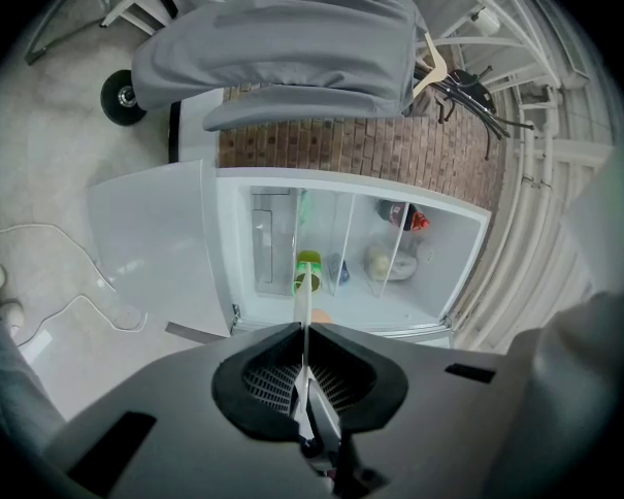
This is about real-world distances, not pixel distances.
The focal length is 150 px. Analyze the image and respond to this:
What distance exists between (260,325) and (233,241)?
28.2cm

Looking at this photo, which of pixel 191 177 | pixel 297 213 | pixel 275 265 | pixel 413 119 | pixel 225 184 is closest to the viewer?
pixel 191 177

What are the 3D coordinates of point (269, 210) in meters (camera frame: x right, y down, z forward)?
(-0.127, -0.117, 0.449)

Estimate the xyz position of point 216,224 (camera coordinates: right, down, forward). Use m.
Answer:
(-0.233, -0.061, 0.338)

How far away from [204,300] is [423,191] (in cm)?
63.6

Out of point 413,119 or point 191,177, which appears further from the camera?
point 413,119

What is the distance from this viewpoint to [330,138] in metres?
0.75

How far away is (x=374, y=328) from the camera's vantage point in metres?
0.49

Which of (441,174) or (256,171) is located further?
(441,174)

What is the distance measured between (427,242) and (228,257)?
30.76 inches

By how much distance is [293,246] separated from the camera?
1.637ft

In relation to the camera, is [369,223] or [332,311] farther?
[369,223]

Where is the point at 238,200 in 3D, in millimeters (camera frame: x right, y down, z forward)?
(-186, -125, 362)

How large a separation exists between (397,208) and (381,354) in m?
0.61

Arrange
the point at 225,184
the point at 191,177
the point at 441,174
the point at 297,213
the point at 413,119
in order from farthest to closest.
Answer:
the point at 441,174
the point at 413,119
the point at 297,213
the point at 225,184
the point at 191,177

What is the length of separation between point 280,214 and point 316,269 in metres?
0.26

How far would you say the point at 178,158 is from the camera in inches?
26.79

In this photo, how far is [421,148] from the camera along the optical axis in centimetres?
74.9

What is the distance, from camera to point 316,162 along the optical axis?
801 mm

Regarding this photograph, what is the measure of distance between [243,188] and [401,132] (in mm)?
959

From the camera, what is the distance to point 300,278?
0.56 metres

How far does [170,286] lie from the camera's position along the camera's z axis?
345mm

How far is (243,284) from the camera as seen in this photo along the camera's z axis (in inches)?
17.64
